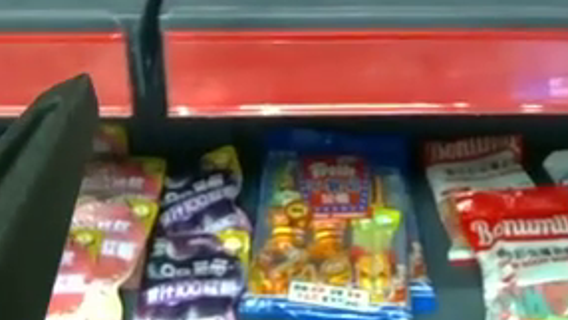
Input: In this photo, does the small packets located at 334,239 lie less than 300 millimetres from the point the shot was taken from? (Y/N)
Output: N
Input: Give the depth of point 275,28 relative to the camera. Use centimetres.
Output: roughly 28.7 centimetres
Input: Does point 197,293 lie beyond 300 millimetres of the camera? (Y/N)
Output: Y
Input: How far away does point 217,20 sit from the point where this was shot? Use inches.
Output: roughly 11.4 inches
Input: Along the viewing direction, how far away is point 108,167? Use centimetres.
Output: roughly 71.0 centimetres
